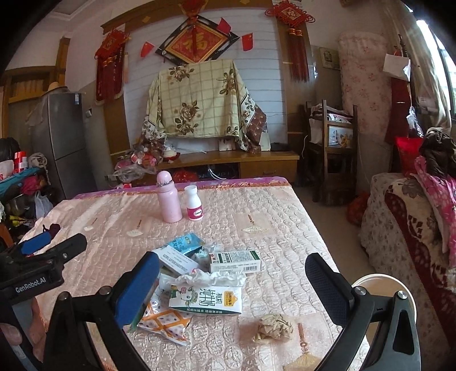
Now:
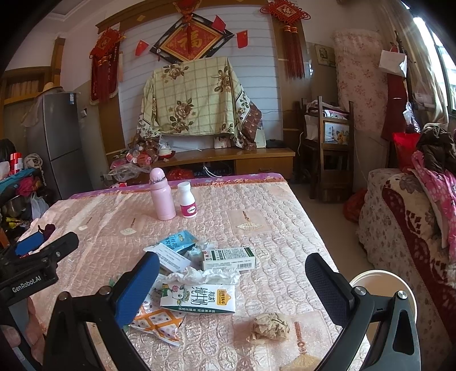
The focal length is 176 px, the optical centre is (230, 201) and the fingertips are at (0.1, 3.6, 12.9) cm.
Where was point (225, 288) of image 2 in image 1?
[232, 290]
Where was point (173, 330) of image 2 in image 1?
[180, 330]
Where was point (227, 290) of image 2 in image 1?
[233, 292]
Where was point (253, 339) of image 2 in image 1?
[258, 339]
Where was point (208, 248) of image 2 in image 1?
[214, 250]
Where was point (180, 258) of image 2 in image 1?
[187, 260]
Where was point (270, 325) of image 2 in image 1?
[274, 325]
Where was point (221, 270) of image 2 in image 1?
[228, 273]
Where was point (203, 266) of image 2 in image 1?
[210, 269]
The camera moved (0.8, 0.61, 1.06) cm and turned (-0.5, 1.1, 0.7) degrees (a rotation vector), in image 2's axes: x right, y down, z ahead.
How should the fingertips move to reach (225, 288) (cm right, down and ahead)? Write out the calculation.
Same point in image 1: (232, 290)
Lens distortion: small
With the camera's turn undone = (232, 290) rotated by (0.5, -1.1, -0.7) degrees = (230, 288)
Shift in x = 230 - 225 = 5 px, too small to triangulate
Depth ~ 25.5 cm
Right of the camera ~ -0.8 cm
Down from the camera ~ 13.9 cm
Offset = (right, down, depth) - fingertips = (-0.8, 13.9, 25.5) - (0.1, 3.6, 12.9) = (-0.9, 10.3, 12.6) cm
Between the fingers? no
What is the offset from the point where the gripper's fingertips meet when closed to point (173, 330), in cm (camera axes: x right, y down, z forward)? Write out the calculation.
Same point in image 1: (180, 330)
Lens distortion: too large to triangulate
Depth ~ 20.3 cm
Right of the camera ~ -8.8 cm
Down from the camera ~ 19.5 cm
Offset = (right, down, depth) - fingertips = (-8.8, 19.5, 20.3) - (0.1, 3.6, 12.9) = (-8.9, 15.9, 7.4) cm
Between the fingers? no
